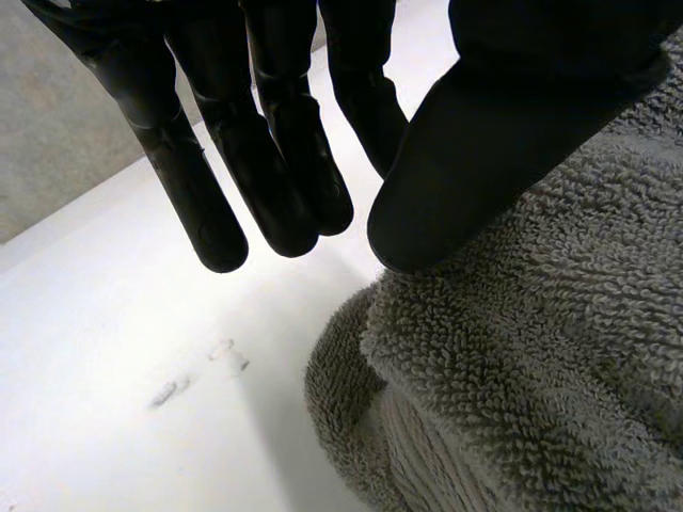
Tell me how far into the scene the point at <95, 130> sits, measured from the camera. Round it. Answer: Relative to the camera, the point at <95, 130> sits at a depth of 0.66 metres.
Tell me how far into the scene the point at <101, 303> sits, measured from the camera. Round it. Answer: Relative to the camera, the point at <101, 303> sits at a depth of 0.37 metres.
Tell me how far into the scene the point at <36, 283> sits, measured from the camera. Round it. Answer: Relative to the camera, the point at <36, 283> sits at a depth of 0.47 metres.
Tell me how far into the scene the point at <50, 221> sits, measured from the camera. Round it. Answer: Relative to the camera, the point at <50, 221> sits at a depth of 0.65 metres.
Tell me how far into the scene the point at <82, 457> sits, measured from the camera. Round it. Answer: Relative to the camera, the point at <82, 457> sits at a depth of 0.24 metres.
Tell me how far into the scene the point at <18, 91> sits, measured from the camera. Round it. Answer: Relative to the camera, the point at <18, 91> sits at a depth of 0.60 metres.
